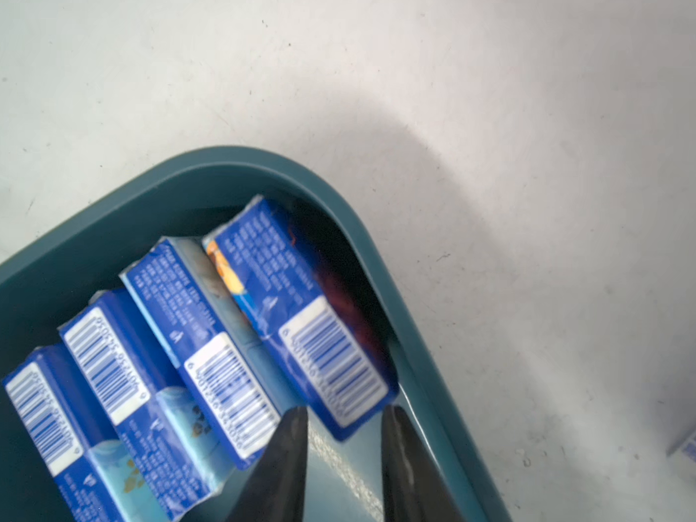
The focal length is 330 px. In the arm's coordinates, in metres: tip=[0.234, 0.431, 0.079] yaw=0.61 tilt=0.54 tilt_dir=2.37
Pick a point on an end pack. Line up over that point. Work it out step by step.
End pack: at (318, 330)
Spot straight below the gripper: (349, 415)
Gap right in the picture ≈ -0.010 m
Gap up in the picture ≈ 0.023 m
Picture right, in the arm's axes = (cos(yaw), sin(yaw)) = (cos(0.61), sin(0.61)) = (0.820, 0.573)
Picture up, in the arm's axes = (-sin(yaw), cos(yaw)) = (-0.573, 0.820)
Move = gap right × picture right + gap up × picture up = -0.010 × (0.820, 0.573) + 0.023 × (-0.573, 0.820) = (-0.021, 0.013) m
New position = tip + move = (0.234, 0.431) + (-0.021, 0.013) = (0.213, 0.444) m
Length of the move = √((-0.021)² + 0.013²) = 0.025 m
Lined up to begin with (within 0.02 m)? 0.025 ≥ 0.02, so no
